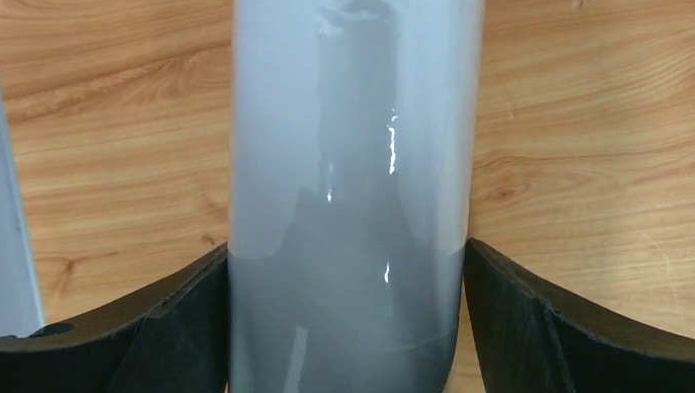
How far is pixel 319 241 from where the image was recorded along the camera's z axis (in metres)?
0.10

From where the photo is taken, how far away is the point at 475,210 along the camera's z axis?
0.15 m

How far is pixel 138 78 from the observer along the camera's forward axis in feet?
0.57

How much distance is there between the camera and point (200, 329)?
105 millimetres

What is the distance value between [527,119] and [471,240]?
0.145 feet

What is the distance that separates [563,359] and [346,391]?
52mm

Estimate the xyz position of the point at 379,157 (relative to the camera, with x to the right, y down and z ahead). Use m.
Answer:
(0.007, -0.009, 0.101)

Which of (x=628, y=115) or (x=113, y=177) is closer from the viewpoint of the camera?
(x=628, y=115)

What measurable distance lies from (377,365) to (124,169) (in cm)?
13.2

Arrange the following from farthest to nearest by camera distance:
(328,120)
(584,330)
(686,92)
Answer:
(686,92), (328,120), (584,330)

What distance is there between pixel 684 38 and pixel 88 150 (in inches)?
8.56

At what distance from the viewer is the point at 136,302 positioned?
9.2 cm

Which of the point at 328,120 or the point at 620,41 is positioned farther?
the point at 620,41

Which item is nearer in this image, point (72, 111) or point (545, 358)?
point (545, 358)

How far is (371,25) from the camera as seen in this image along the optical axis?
9.7cm

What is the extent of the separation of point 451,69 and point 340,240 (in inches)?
1.93

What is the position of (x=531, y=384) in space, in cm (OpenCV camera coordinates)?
(4.0, 4.0, 9.2)

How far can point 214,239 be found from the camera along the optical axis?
17.4 centimetres

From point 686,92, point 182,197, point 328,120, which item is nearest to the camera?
point 328,120

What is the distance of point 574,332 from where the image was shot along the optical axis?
0.248ft

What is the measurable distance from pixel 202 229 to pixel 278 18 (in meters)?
0.10

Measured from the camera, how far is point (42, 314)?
0.649 ft

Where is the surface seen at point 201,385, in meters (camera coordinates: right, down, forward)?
(-0.035, 0.046, 0.106)
